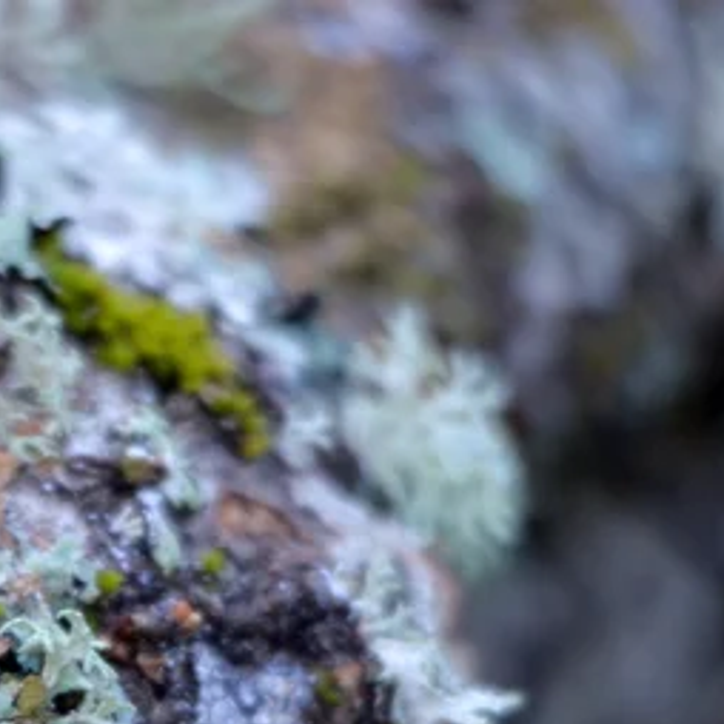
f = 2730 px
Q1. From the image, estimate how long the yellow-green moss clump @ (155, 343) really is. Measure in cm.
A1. around 2.9 cm

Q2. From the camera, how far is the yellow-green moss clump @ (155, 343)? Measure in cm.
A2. around 27.1 cm

